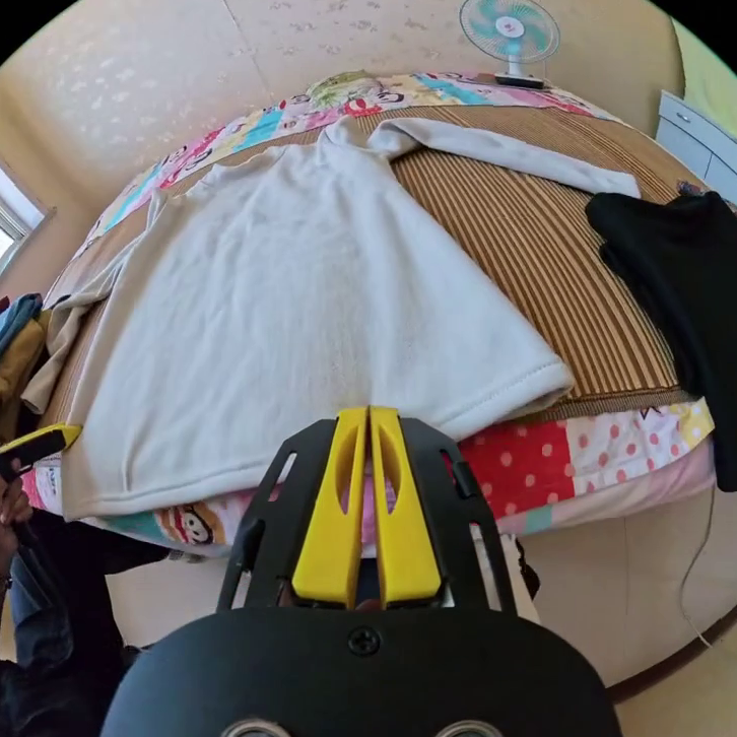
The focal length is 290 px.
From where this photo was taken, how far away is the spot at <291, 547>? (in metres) Looks like 0.06 m.
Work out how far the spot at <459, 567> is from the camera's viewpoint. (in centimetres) Looks like 6 cm.
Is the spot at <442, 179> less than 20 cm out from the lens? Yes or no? No
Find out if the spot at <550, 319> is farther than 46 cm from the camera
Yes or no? No
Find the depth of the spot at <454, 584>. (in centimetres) It's about 5 cm away.
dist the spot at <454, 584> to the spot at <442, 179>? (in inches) roughly 17 in
